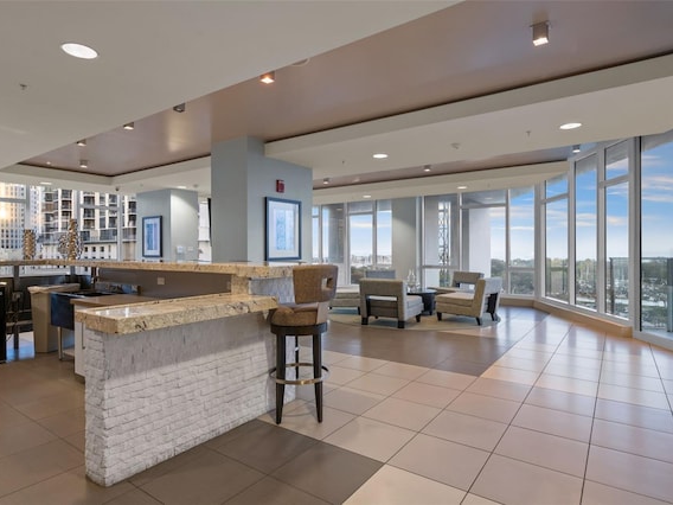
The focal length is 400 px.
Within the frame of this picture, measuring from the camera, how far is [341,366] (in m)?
4.37

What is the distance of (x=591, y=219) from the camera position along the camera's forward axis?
703 centimetres

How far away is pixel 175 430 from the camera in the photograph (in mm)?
2442

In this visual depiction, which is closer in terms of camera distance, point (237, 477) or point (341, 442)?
point (237, 477)

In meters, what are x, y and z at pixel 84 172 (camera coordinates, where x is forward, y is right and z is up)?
(7.54, -4.79, 1.52)

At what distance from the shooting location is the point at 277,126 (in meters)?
4.81

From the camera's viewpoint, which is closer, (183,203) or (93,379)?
(93,379)

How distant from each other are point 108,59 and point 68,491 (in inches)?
101

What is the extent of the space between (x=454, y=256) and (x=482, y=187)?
7.74 feet

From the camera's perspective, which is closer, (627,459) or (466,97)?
(627,459)

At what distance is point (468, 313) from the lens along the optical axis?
6.79 metres

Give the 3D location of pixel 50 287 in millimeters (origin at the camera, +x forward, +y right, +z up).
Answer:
(4913, -3549, -433)

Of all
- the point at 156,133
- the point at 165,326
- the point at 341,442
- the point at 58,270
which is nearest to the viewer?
the point at 165,326

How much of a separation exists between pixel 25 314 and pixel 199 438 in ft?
16.0

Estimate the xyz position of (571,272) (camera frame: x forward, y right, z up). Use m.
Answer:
(7.64, 4.48, -0.37)

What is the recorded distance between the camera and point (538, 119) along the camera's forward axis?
4.07 meters

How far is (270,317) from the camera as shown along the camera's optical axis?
9.64ft

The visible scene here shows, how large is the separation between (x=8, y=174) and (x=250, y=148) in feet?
14.6

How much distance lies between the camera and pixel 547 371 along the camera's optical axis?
4.20 meters

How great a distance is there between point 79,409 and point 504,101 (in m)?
4.53

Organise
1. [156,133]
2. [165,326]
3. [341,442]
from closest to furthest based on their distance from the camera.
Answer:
[165,326]
[341,442]
[156,133]

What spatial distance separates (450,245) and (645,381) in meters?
7.01

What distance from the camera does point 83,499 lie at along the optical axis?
201 centimetres
